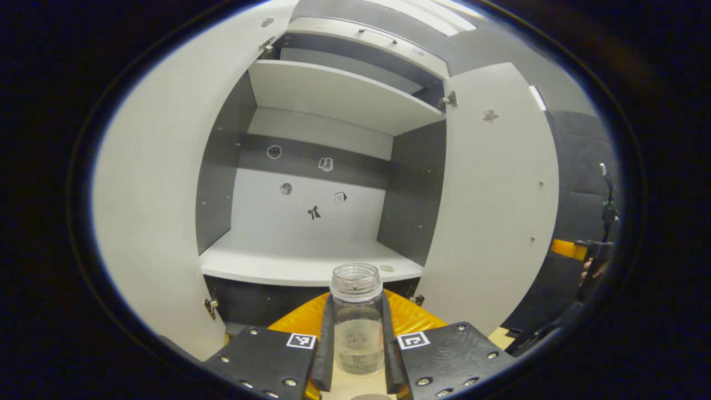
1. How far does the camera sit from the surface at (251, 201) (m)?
0.468
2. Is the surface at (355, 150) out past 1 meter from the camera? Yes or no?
No.
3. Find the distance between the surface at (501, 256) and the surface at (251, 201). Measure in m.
0.626
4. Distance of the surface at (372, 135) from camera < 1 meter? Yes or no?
Yes.
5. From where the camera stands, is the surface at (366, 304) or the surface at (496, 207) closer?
surface at (366, 304)
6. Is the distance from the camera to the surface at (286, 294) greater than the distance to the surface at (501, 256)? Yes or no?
Yes.
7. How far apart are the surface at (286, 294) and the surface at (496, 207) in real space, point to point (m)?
0.618
